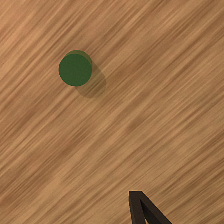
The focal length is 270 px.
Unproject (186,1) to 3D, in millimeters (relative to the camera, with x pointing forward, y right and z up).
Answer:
(292, 82, 122)

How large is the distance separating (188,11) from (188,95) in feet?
0.33

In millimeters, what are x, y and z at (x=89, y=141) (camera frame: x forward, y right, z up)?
(349, -30, -39)

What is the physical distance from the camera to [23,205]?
38.1 cm

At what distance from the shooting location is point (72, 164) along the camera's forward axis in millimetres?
360

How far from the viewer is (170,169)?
0.37 meters

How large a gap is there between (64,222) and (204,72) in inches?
11.37

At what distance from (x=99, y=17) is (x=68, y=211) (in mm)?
273

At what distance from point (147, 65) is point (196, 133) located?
0.373 feet

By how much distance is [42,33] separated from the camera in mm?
299

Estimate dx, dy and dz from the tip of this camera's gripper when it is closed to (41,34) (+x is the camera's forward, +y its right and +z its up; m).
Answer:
(0.200, -0.048, 0.120)

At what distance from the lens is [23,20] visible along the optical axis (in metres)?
0.29

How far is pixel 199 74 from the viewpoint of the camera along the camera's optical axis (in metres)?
0.32

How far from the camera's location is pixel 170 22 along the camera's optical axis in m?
0.30

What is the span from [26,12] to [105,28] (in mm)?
88

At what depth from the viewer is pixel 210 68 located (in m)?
0.32

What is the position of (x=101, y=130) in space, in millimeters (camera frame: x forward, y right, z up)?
(344, -14, -24)

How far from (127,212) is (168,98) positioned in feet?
0.60

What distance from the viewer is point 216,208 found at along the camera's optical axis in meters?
0.40
